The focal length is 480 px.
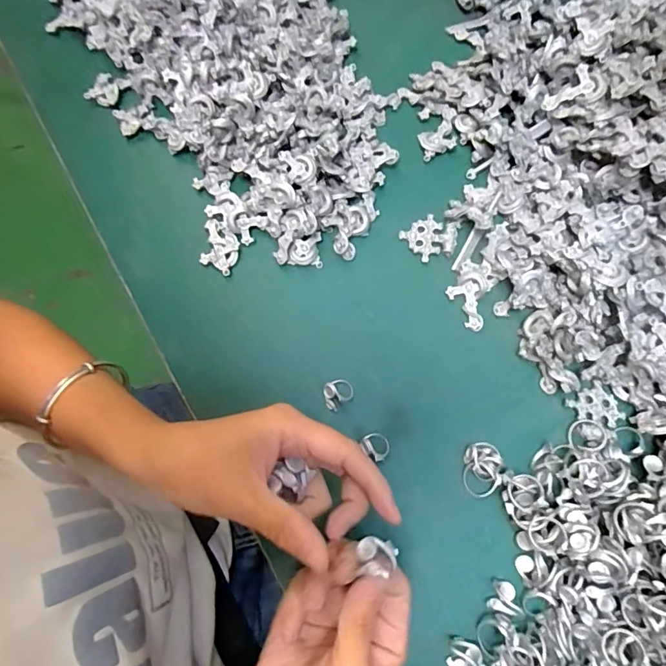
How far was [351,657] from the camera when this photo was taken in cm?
22.6

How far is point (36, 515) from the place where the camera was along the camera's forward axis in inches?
9.03

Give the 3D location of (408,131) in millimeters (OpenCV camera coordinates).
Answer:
(67, -177, 420)

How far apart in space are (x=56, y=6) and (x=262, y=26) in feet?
0.707

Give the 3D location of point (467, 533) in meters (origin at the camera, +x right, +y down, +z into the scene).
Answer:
(0.093, 0.138, 0.329)

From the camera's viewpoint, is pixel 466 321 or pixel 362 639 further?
pixel 466 321

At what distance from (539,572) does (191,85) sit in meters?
0.458

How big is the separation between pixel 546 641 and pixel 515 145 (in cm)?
35.5

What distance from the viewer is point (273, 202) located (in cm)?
37.2

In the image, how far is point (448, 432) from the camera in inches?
13.79

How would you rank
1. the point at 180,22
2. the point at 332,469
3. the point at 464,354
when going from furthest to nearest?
the point at 180,22 → the point at 464,354 → the point at 332,469

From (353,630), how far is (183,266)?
0.948 feet

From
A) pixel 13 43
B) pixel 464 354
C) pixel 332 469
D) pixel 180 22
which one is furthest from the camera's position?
pixel 13 43

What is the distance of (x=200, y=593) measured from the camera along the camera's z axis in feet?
1.233

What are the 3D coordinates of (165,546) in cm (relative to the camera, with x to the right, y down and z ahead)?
(-10.8, 13.7, 30.7)

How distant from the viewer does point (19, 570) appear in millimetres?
216

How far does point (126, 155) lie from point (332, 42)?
0.209 meters

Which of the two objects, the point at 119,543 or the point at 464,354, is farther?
the point at 464,354

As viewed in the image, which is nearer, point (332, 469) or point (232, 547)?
point (332, 469)

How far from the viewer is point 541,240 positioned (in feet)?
1.201

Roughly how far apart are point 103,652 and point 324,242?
0.299 metres

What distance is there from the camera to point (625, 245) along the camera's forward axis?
0.351 metres

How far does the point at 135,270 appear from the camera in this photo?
39.4cm
